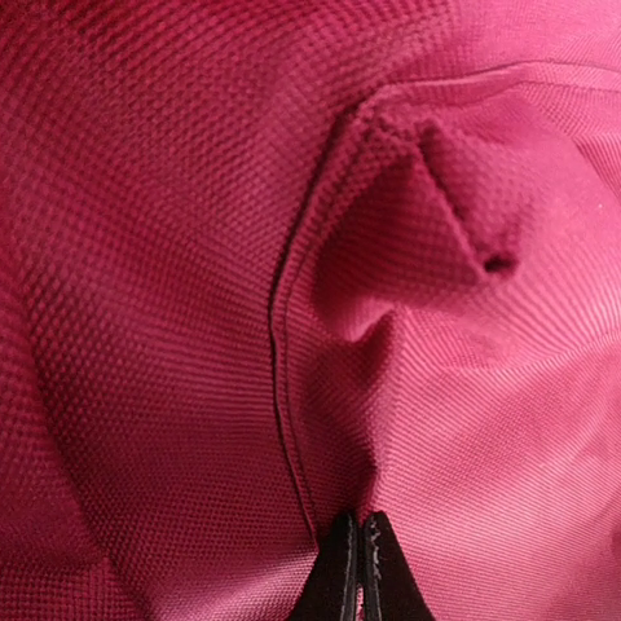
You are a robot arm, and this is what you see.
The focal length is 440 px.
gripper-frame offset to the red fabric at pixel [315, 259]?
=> Left: 0.4 in / up: 2.4 in / forward: 0.3 in.
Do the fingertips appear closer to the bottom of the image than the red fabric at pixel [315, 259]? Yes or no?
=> Yes.
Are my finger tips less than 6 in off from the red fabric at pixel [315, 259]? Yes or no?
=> Yes.
